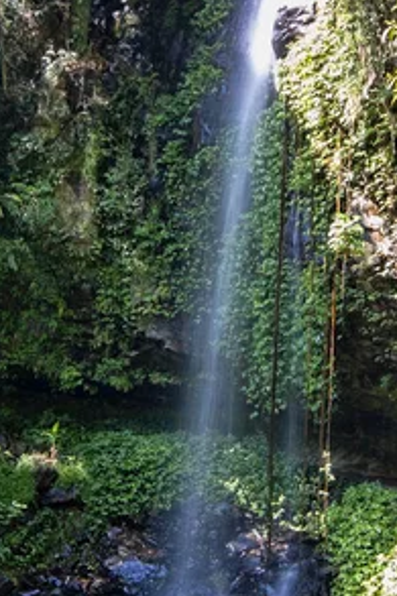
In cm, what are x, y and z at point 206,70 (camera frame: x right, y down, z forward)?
(10, -286, 1004)

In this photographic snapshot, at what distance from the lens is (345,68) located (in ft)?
24.1

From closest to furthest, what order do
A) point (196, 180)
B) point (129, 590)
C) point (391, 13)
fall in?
point (391, 13), point (129, 590), point (196, 180)

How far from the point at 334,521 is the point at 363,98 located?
12.8 ft

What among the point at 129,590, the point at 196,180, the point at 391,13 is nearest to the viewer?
the point at 391,13

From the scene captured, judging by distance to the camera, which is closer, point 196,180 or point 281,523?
point 281,523

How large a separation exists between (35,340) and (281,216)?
4.03m

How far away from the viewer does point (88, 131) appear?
420 inches

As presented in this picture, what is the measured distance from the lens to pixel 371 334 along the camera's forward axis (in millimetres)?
7767

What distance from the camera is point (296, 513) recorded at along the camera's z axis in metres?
8.17

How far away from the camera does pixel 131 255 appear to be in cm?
1026

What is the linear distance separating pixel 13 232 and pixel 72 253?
87 centimetres

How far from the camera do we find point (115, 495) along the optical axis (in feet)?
30.4

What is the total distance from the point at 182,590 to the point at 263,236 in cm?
385

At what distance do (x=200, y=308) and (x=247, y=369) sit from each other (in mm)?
1052

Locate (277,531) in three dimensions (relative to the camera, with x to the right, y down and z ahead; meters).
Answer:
(0.82, 2.40, 8.20)

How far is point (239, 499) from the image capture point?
865cm

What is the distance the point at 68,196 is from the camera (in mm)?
10491

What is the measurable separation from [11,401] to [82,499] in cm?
241

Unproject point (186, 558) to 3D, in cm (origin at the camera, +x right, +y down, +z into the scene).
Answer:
(-13, 282, 866)

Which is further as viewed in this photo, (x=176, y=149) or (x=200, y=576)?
(x=176, y=149)

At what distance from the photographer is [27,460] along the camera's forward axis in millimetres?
9317
